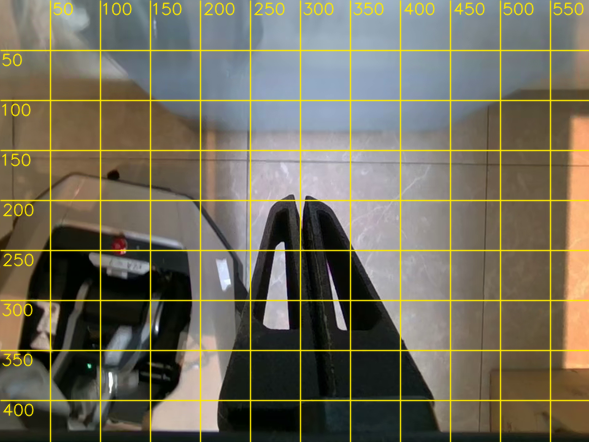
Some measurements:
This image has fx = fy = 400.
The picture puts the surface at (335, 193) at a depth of 102.6 centimetres.
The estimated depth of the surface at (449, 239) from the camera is 103.5 centimetres.
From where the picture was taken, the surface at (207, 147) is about 101.8 centimetres away.
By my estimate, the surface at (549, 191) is 102.1 centimetres from the camera.
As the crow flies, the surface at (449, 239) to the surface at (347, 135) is 37.4 centimetres.
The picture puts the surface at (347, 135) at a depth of 102.2 centimetres.
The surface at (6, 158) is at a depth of 99.0 centimetres.
